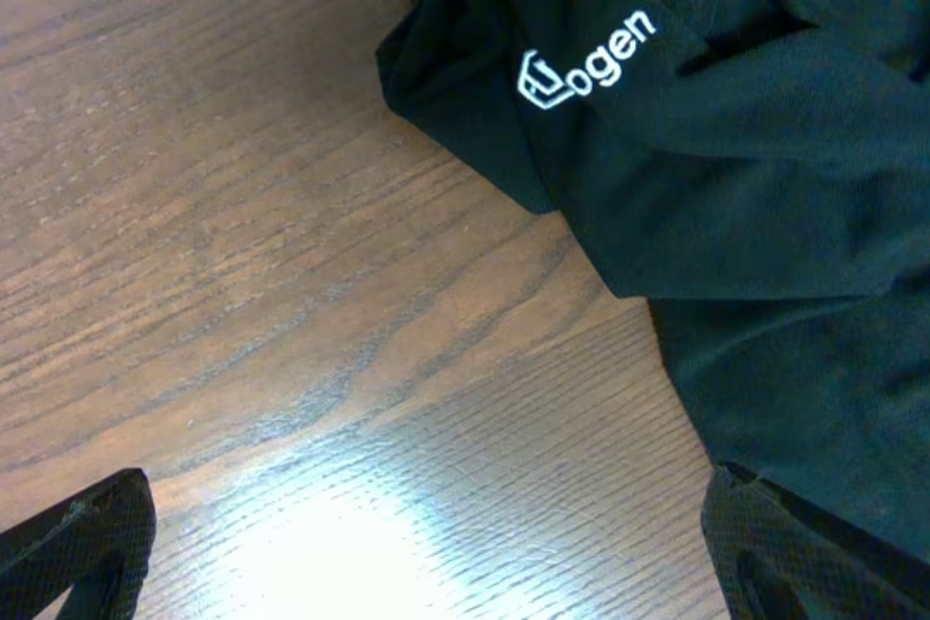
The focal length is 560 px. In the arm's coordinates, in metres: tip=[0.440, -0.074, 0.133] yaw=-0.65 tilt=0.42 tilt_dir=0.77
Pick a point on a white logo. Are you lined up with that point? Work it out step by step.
White logo: pixel (545, 88)
Spot straight below the gripper: (401, 386)
Error right in the image ≈ 0.049 m
Error up in the image ≈ 0.114 m
Image right, in the arm's axes = (cos(yaw), sin(yaw)) = (cos(-0.65), sin(-0.65)) = (0.796, -0.605)
Image up, in the arm's axes = (-sin(yaw), cos(yaw)) = (0.605, 0.796)
Move = error right × image right + error up × image up = 0.049 × (0.796, -0.605) + 0.114 × (0.605, 0.796) = (0.108, 0.061) m
Goal = tip + move = (0.440, -0.074) + (0.108, 0.061) = (0.548, -0.013) m
Length of the move = √(0.108² + 0.061²) = 0.124 m
Lined up (within 0.02 m)? 0.124 ≥ 0.02, so no
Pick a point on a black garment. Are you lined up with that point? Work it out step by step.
Black garment: pixel (756, 173)
Spot straight below the gripper: (401, 386)
Error right in the image ≈ 0.131 m
Error up in the image ≈ 0.086 m
Image right, in the arm's axes = (cos(yaw), sin(yaw)) = (cos(-0.65), sin(-0.65)) = (0.796, -0.605)
Image up, in the arm's axes = (-sin(yaw), cos(yaw)) = (0.605, 0.796)
Move = error right × image right + error up × image up = 0.131 × (0.796, -0.605) + 0.086 × (0.605, 0.796) = (0.156, -0.011) m
Goal = tip + move = (0.440, -0.074) + (0.156, -0.011) = (0.596, -0.085) m
Length of the move = √(0.156² + (-0.011)²) = 0.156 m
Lined up (within 0.02 m)? 0.156 ≥ 0.02, so no
